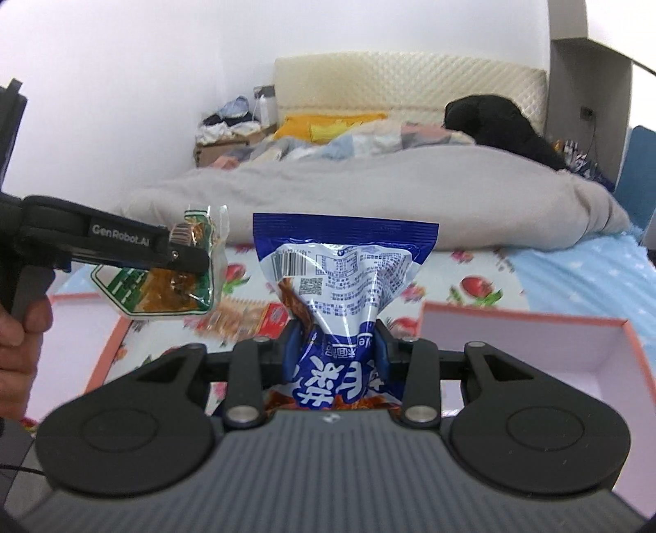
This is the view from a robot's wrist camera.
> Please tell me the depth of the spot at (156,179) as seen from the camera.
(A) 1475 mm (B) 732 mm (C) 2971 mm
A
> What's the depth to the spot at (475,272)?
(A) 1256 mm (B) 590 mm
B
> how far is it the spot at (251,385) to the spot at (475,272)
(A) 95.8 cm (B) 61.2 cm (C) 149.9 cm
B
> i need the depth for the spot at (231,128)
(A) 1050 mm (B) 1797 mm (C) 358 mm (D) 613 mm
B
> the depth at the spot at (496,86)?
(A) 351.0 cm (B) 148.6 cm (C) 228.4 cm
B
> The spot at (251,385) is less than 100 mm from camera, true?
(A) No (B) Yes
B
